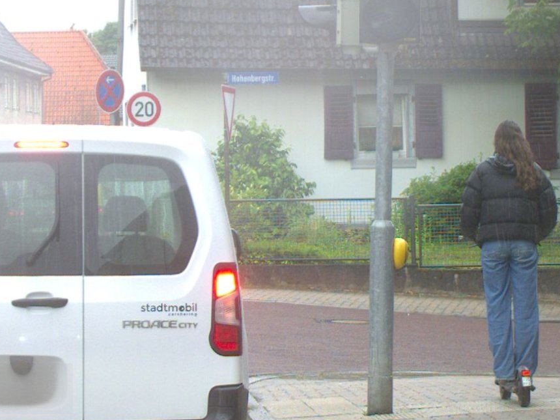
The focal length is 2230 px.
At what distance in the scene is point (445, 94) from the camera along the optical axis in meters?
38.6

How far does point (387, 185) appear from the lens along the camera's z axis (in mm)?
38633

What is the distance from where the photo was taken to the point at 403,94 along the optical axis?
3883 cm

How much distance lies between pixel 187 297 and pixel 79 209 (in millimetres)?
604

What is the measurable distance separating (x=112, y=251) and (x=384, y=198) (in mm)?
29031

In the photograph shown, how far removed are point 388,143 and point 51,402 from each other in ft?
96.9

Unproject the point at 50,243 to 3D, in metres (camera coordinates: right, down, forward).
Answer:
(-1.00, 0.14, 9.68)

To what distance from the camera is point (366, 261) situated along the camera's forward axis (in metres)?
28.8

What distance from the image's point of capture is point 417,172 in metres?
38.7

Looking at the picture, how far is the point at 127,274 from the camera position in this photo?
975 centimetres

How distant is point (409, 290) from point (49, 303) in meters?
19.2

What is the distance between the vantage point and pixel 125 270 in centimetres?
973

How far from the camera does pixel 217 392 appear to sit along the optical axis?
32.1 feet

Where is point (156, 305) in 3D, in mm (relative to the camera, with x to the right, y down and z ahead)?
(-536, 413, 9711)

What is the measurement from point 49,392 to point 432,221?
86.8ft

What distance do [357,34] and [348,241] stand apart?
18.2 metres

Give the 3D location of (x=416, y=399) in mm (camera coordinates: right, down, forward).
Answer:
(969, 1340, 15904)

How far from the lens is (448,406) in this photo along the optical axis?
1493cm
